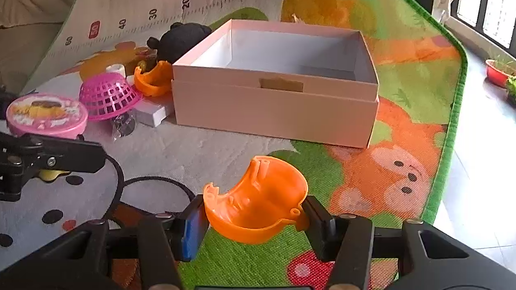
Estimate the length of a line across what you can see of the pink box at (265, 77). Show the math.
True size ≈ 18.9 cm
Endpoints: (174, 65), (378, 92)
Size in the image = sqrt((378 - 174)^2 + (92 - 65)^2) = 206 px
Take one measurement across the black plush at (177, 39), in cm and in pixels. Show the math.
True size ≈ 7.6 cm
Endpoints: (156, 53), (202, 24)
Size in the image = sqrt((202 - 156)^2 + (53 - 24)^2) = 54 px
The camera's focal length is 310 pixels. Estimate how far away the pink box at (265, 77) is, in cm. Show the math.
Depth = focal length * true size / size in the image = 310 * 18.9 / 206 = 28.4 cm
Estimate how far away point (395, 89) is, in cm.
39.3
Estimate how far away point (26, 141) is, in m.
0.118
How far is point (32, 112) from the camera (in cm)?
14.9
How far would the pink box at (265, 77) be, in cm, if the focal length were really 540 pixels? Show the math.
Depth = focal length * true size / size in the image = 540 * 18.9 / 206 = 49.5 cm
